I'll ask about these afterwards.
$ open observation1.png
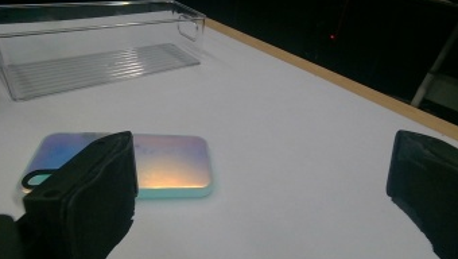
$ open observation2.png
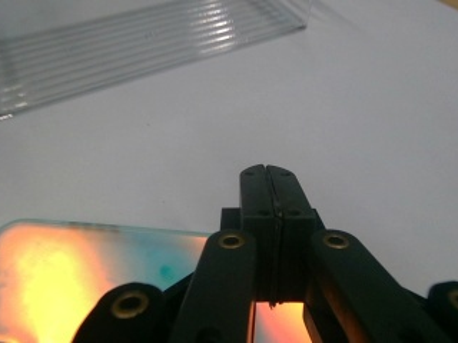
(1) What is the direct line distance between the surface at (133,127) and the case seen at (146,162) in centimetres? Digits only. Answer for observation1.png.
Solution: 6.2
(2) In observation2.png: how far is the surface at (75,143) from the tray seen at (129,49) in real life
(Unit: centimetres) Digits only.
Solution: 9.7
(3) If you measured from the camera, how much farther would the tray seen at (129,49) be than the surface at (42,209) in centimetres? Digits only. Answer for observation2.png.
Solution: 8.3
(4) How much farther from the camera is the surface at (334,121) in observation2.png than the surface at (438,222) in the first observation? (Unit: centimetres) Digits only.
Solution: 12.4
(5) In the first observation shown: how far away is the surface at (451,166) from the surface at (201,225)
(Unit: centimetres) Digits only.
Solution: 17.8
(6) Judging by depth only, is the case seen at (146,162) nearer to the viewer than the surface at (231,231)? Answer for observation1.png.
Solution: no
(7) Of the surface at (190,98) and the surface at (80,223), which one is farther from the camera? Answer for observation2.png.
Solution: surface at (190,98)
